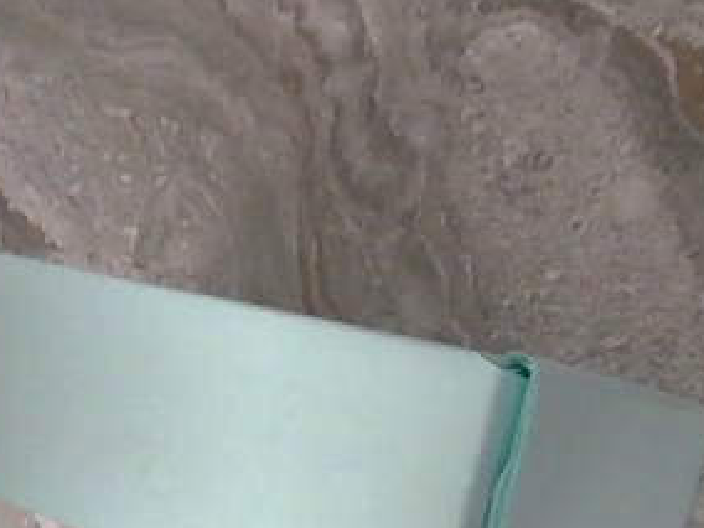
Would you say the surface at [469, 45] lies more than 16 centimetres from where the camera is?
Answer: Yes.
